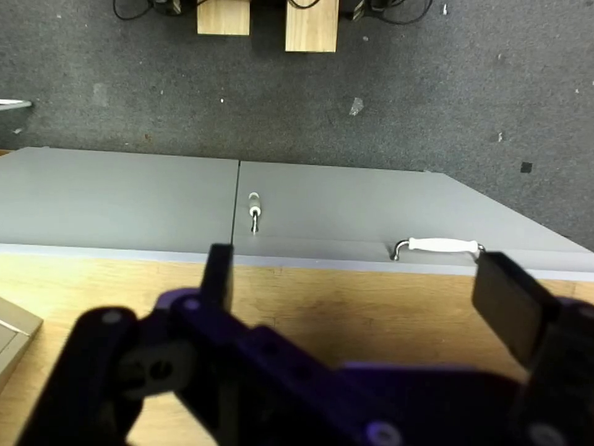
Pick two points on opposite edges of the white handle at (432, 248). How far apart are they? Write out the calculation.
True size ≈ 14.1 cm
Endpoints: (388, 249), (484, 248)
Apparent size = √((484 - 388)² + (249 - 248)²) = 96 px
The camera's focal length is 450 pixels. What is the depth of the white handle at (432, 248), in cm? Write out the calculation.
Distance from the camera = focal length × true size / apparent size = 450 × 14.1 / 96 = 66.1 cm
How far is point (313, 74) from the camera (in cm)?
144.1
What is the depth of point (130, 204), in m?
0.879
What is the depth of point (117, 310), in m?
0.118
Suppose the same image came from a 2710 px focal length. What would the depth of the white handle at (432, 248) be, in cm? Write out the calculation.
Distance from the camera = focal length × true size / apparent size = 2710 × 14.1 / 96 = 398.0 cm
